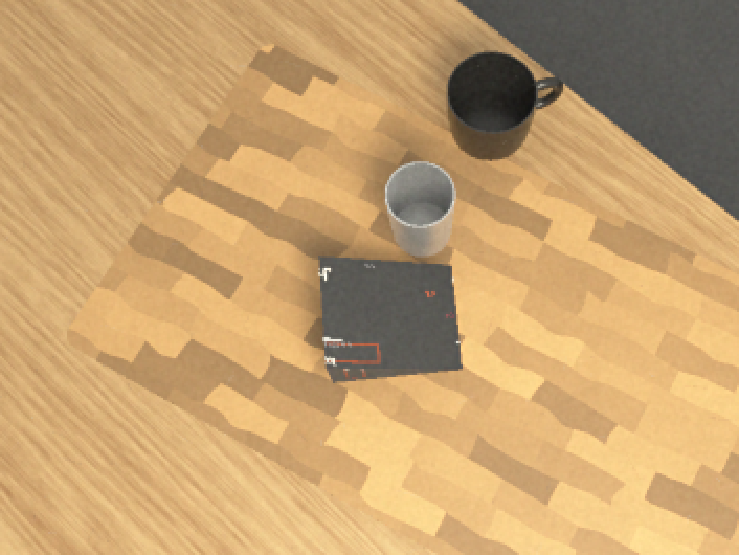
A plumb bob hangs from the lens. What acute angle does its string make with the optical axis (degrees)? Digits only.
17
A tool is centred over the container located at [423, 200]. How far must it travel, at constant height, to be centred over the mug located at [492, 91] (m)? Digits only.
0.12
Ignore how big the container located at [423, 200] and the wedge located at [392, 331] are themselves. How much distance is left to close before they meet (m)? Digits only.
0.01
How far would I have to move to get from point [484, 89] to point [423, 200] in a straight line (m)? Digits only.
0.13
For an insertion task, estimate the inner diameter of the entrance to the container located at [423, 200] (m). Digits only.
0.06
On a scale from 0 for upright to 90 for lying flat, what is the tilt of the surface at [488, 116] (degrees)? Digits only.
90
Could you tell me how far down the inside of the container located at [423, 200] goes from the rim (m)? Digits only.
0.09
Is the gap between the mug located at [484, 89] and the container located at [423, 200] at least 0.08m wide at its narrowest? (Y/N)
N
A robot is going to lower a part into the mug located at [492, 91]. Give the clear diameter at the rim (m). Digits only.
0.08
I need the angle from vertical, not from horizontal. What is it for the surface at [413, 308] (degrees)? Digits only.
61
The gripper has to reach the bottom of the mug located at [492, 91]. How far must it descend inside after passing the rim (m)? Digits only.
0.07
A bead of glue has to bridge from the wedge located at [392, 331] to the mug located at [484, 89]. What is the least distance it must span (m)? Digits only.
0.11
